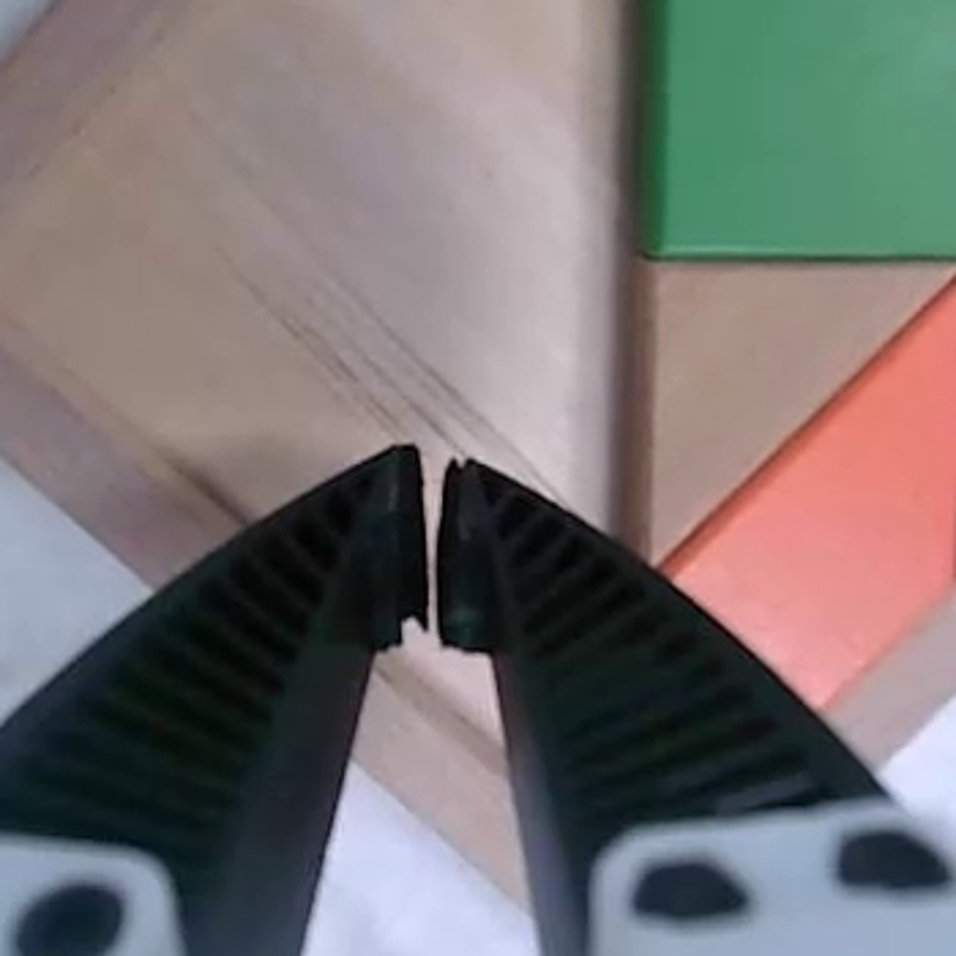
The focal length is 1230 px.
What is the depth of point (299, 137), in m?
0.13
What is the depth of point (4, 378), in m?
0.13
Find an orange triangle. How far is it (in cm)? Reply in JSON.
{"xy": [826, 555], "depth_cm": 13.2}
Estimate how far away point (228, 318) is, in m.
0.13
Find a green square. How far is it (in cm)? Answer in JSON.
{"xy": [820, 39], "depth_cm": 12.5}
